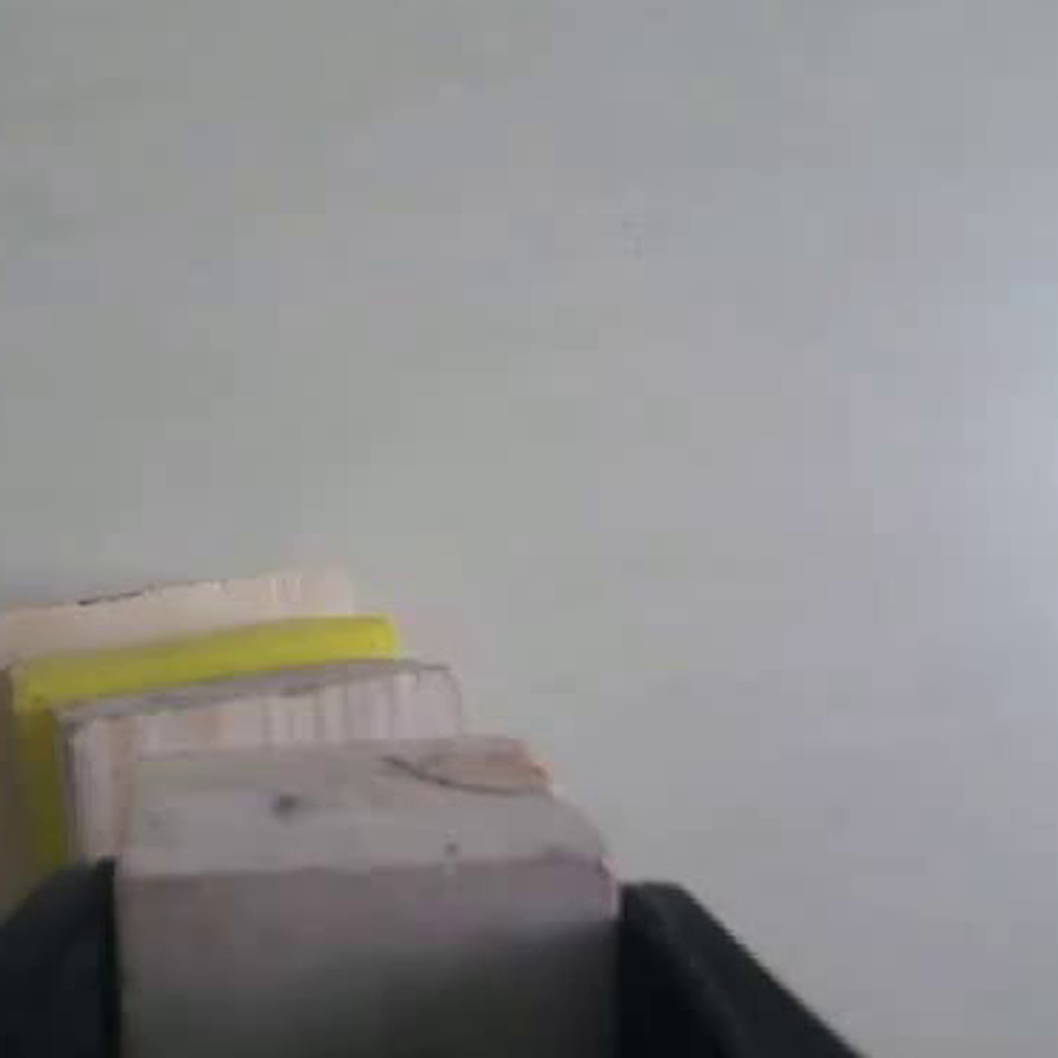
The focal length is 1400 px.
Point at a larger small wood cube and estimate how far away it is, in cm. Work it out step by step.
Position in the image: (366, 928)
Endpoints: (122, 1046), (613, 1027)
Apparent span = sqrt((613 - 122)**2 + (1046 - 1027)**2) = 491 px
Actual span ~ 3.8 cm
Depth = focal length * actual span / apparent span = 1400 * 3.8 / 491 = 10.8 cm
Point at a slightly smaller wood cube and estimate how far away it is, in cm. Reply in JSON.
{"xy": [355, 700], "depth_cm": 16.6}
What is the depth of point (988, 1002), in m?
0.399
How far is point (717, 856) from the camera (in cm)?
38.1
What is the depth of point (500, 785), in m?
0.125
